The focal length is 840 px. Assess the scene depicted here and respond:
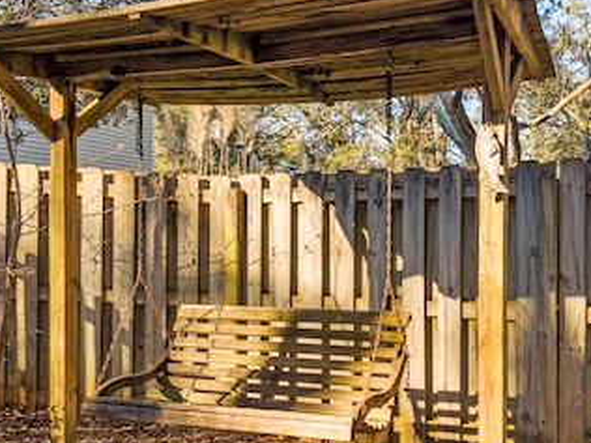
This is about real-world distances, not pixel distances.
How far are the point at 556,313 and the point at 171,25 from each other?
248cm

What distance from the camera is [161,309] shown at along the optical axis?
5428 mm

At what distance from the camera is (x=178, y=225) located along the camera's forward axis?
18.0ft

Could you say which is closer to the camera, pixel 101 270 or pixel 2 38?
pixel 2 38

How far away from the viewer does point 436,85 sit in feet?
15.5

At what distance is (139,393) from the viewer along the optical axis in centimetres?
544

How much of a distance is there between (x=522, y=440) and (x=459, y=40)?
7.26 ft

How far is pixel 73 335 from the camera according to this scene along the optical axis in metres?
4.19

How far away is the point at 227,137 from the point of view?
18316 mm

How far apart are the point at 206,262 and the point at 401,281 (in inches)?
52.6

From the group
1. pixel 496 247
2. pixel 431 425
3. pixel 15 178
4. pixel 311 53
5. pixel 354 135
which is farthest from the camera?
pixel 354 135

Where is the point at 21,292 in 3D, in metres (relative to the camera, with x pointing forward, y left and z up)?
(5.61, 1.83, -0.48)

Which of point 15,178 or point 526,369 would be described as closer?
point 526,369

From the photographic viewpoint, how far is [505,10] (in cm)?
295

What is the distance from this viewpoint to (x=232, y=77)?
181 inches

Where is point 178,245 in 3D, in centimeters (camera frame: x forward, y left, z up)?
(547, 76, -16)

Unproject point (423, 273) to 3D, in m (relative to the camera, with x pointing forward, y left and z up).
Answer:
(4.73, -0.72, -0.30)

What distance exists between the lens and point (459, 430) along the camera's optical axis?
467 centimetres

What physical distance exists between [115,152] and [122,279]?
43.1 ft

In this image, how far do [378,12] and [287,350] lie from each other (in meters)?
2.09

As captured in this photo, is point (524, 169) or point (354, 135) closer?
point (524, 169)

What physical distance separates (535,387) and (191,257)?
7.50 ft

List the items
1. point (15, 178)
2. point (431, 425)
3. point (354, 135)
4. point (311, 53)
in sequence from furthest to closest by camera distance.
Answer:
1. point (354, 135)
2. point (15, 178)
3. point (431, 425)
4. point (311, 53)
